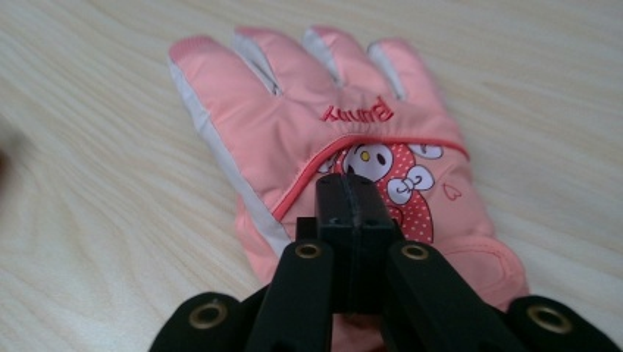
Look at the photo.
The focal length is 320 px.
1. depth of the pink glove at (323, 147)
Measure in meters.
about 0.102 meters
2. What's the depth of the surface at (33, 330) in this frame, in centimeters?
about 14.0 centimeters
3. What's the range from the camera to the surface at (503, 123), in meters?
about 0.156 meters
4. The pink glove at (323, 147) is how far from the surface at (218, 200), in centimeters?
about 7.7 centimeters
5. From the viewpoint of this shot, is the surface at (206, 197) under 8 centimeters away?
no
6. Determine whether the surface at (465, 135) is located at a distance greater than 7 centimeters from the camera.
yes
